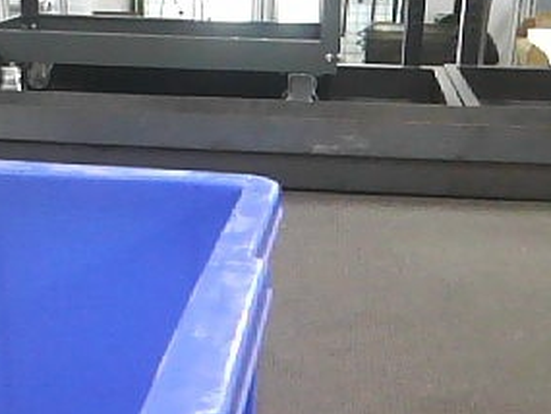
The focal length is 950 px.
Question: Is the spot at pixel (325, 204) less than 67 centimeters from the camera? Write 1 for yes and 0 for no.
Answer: 0

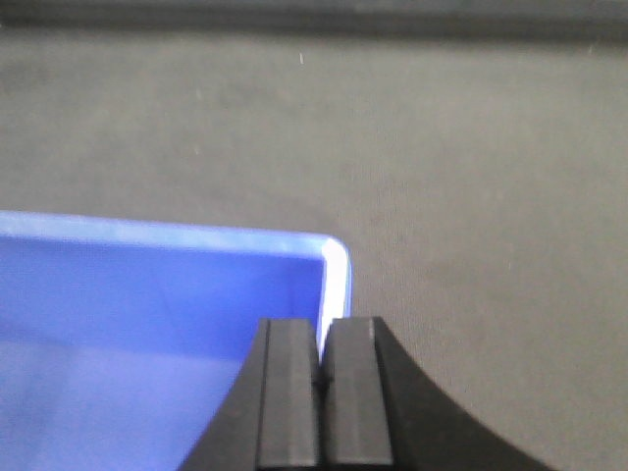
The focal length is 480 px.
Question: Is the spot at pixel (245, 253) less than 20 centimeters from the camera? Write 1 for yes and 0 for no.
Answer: 0

